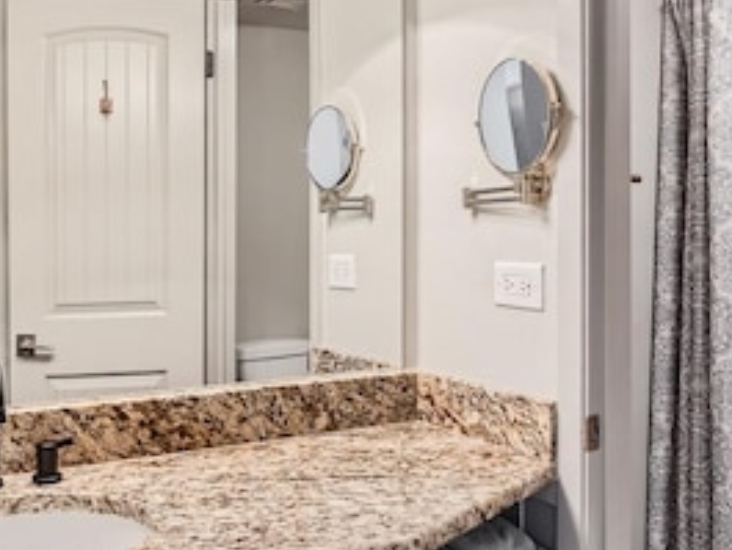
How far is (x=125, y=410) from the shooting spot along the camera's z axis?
1528 mm

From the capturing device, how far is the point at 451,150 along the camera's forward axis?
6.00 ft

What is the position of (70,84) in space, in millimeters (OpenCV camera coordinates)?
(-561, -362, 1508)

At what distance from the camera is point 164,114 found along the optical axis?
5.31 feet

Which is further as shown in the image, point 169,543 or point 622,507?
point 622,507

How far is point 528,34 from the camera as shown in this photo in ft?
5.40

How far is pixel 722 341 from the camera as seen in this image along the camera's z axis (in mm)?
2289

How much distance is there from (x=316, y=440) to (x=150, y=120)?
2.38 feet

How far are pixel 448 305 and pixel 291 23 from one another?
69 cm

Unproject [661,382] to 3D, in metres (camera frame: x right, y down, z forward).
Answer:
(0.75, 0.28, 2.39)

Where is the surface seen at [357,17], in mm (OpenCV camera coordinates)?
(-27, -572, 1861)

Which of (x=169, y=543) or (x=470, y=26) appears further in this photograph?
(x=470, y=26)

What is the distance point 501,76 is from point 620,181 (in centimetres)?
29

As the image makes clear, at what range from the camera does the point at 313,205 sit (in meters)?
1.85

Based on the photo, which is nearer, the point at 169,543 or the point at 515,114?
the point at 169,543

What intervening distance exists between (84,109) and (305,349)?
2.29 ft

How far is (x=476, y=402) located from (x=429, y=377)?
0.15m

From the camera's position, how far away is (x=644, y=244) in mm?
2462

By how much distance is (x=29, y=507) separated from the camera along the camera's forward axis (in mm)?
1276

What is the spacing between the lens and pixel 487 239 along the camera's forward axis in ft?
5.77

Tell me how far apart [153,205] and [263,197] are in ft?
0.86
